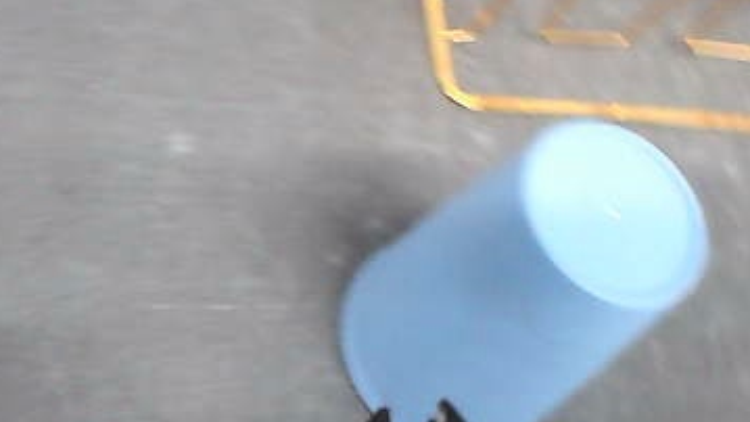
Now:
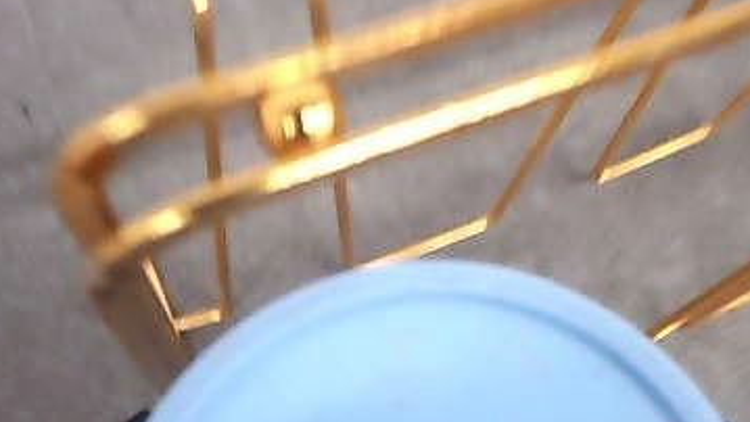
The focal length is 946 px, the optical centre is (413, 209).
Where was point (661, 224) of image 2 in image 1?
[682, 2]
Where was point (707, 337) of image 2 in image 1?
[693, 60]
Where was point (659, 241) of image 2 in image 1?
[679, 9]
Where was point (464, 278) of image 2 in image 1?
moved
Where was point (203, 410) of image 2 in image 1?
moved
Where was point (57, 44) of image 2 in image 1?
out of view
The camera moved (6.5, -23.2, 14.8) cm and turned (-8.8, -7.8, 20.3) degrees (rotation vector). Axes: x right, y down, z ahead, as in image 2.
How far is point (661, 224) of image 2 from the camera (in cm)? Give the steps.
In image 1: (682, 2)
Lens distortion: small
With the camera's turn undone = (682, 2) rotated by (8.8, 7.8, -20.3) degrees = (718, -282)
Shift in y = -282 - 224 = -506 px
Pixels from centre = -282 - 209 = -491 px
Depth = (focal length × move down - pixels from centre × move ahead) / shift = (946 × (-23.2) - (-491) × 14.8) / (-506) = (-21947.2 - (-7266.8)) / (-506) = -14680.4 / (-506) = 29.0 cm
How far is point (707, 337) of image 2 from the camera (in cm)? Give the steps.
In image 1: (693, 60)
Lens distortion: small
With the camera's turn undone = (693, 60) rotated by (8.8, 7.8, -20.3) degrees = (750, -224)
Shift in y = -224 - 337 = -561 px
Pixels from centre = -224 - 209 = -433 px
Depth = (focal length × move down - pixels from centre × move ahead) / shift = (946 × (-23.2) - (-433) × 14.8) / (-561) = (-21947.2 - (-6408.4)) / (-561) = -15538.8 / (-561) = 27.7 cm
